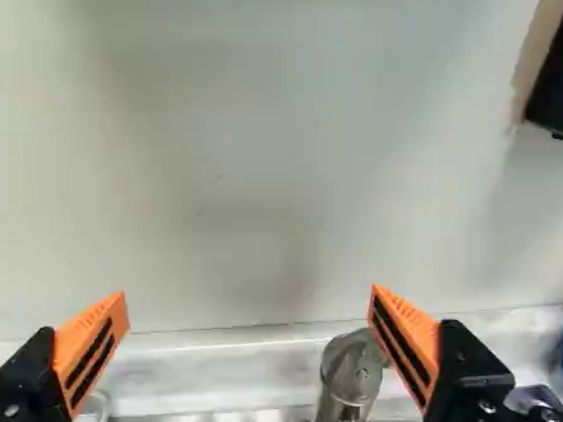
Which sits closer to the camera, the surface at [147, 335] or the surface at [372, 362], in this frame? surface at [372, 362]
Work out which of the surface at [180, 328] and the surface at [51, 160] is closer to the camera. surface at [51, 160]
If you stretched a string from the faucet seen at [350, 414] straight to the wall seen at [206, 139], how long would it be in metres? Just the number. 0.254
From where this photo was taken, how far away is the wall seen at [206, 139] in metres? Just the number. 0.241
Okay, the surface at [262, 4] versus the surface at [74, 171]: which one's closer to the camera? surface at [262, 4]
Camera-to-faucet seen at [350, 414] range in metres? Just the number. 0.251
